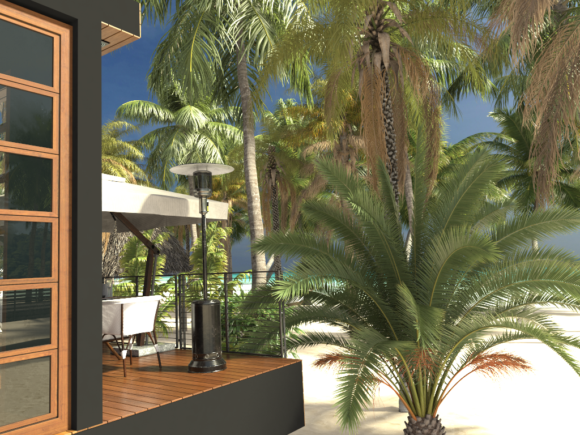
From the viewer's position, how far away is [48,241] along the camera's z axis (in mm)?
3467

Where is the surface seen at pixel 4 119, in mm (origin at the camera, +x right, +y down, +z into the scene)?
(-1880, -581, 3311)

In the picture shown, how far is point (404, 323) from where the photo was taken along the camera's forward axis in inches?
264

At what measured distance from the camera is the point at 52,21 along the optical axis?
363cm

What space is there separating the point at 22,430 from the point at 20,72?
2352 millimetres

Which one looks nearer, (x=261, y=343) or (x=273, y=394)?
(x=273, y=394)

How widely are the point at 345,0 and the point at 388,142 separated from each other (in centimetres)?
274

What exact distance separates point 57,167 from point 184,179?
29.9 metres

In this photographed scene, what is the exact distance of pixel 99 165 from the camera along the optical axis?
375cm

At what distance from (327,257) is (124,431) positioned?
4.13 metres

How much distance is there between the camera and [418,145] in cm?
707

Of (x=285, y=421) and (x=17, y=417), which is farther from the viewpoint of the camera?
(x=285, y=421)

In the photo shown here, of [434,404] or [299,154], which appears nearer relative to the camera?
[434,404]

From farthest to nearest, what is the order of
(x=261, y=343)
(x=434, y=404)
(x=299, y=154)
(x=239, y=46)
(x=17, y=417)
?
1. (x=299, y=154)
2. (x=239, y=46)
3. (x=434, y=404)
4. (x=261, y=343)
5. (x=17, y=417)

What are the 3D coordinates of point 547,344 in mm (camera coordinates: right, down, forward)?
(2692, 1424, 5251)

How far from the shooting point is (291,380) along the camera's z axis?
5401 millimetres

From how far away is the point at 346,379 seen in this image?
519 centimetres

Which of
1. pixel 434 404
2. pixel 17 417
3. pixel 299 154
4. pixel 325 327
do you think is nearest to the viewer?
pixel 17 417

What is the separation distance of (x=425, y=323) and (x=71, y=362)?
3.32 metres

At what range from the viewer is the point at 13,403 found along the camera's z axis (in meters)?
3.18

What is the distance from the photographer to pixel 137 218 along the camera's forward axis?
297 inches

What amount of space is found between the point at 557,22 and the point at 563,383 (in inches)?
500

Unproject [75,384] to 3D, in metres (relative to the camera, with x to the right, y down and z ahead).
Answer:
(-1.47, 1.21, 3.44)
